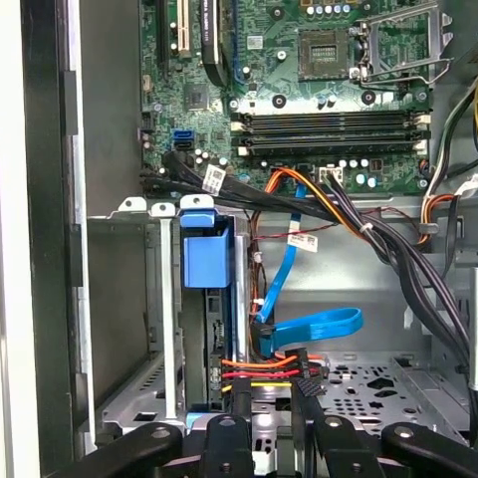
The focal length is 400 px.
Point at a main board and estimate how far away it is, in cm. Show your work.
Pixel: (251, 90)
Endpoints: (141, 97), (430, 97)
Size in the image = 430 − 141 = 289 px
Actual size ≈ 24.7 cm
Depth = focal length × actual size ÷ size in the image = 400 × 24.7 ÷ 289 = 34.2 cm
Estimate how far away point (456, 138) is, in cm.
33.4
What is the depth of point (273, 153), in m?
0.33
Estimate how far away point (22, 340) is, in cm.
38.6
